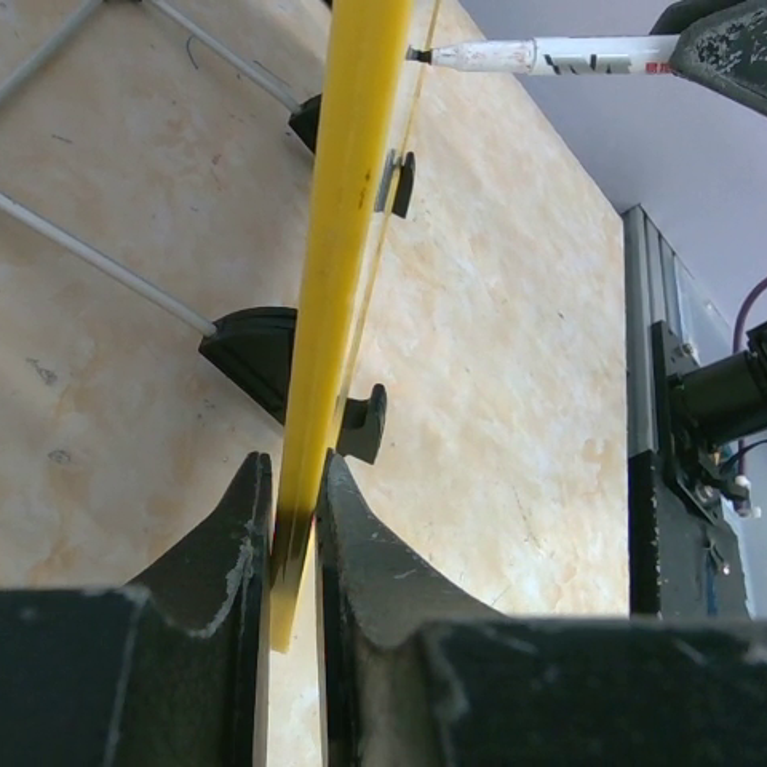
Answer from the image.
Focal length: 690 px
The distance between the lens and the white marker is 19.5 cm.
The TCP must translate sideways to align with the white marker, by 7.1 cm to the right.
